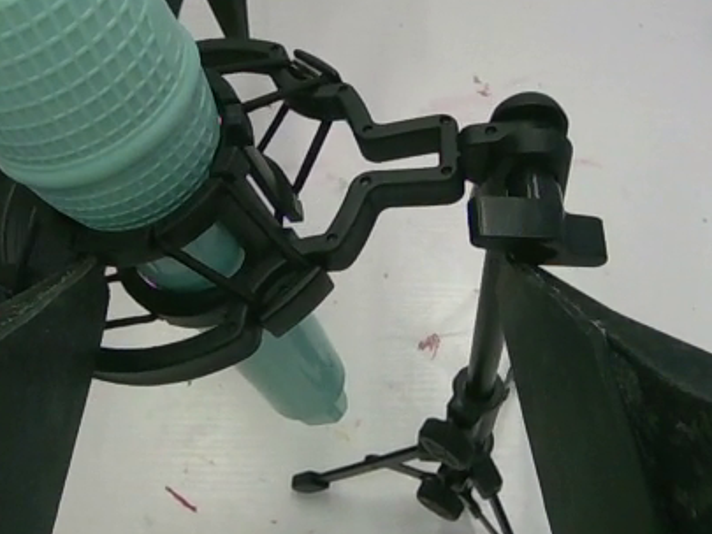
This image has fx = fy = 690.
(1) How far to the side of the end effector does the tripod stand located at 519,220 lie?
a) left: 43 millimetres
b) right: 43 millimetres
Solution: b
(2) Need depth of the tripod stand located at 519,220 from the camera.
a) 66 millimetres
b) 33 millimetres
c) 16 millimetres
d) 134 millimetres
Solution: d
